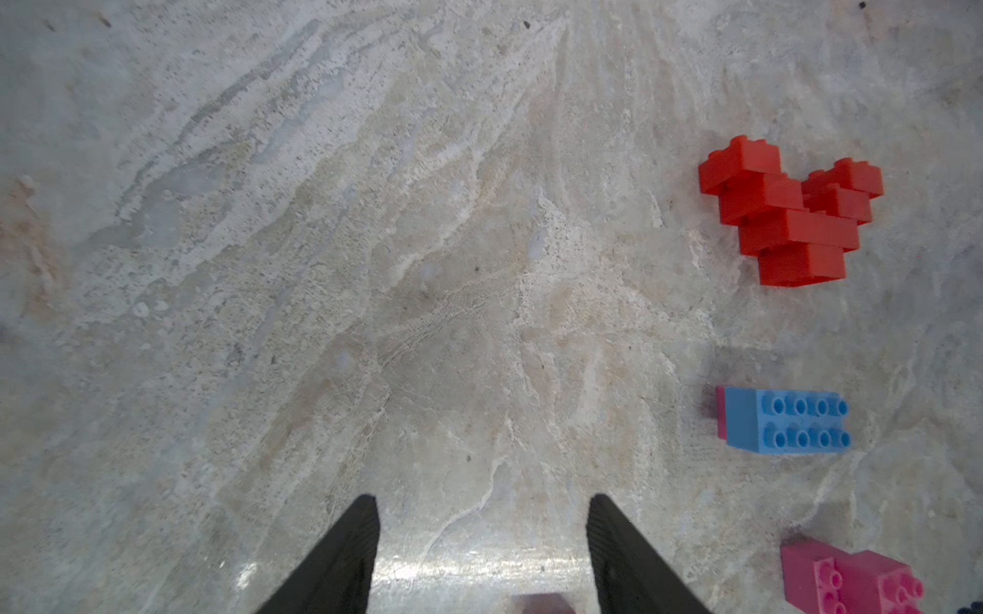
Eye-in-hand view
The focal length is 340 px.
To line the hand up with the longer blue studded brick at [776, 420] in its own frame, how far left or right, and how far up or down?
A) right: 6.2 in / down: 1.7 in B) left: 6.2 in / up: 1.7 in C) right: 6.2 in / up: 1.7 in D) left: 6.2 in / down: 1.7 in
A) right: 6.2 in / down: 1.7 in
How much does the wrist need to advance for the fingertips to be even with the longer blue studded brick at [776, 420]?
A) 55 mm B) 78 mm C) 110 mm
B) 78 mm
